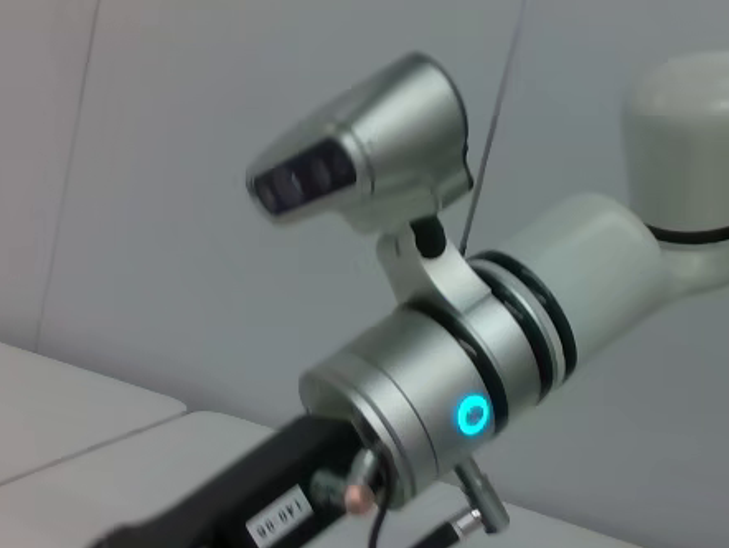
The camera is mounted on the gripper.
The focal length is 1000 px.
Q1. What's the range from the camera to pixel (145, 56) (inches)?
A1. 36.2 in from the camera.

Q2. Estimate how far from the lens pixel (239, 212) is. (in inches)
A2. About 35.7 in from the camera.

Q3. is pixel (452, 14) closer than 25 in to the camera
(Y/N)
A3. N.

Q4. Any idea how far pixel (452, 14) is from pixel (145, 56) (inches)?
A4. About 11.1 in apart.

